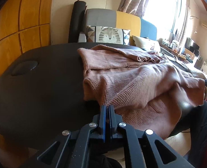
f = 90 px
From the camera's point of view, which is nearer: the pink knit sweater @ (135, 78) or the round black table @ (43, 82)? Return JSON. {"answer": "pink knit sweater"}
Given 80 in, is the tiger cushion @ (110, 36) nearer the camera than that? Return JSON. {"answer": true}
distance the pink knit sweater @ (135, 78) and the tiger cushion @ (110, 36)
(in inches) Return JSON. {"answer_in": 33.1}
Of the two, point (50, 58) and point (144, 34), which one is farther back? Return JSON. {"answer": "point (144, 34)"}
Depth difference? point (85, 41) vs. point (108, 99). (in inches) Return JSON. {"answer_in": 17.3}
Quick one: depth of point (52, 101) in inches? Return JSON. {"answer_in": 5.9}
At what distance from the camera does point (165, 90) appear in inches? Return JSON. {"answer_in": 6.6}
How far is point (165, 91) from where the picture was taken in inches? Return JSON. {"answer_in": 6.8}
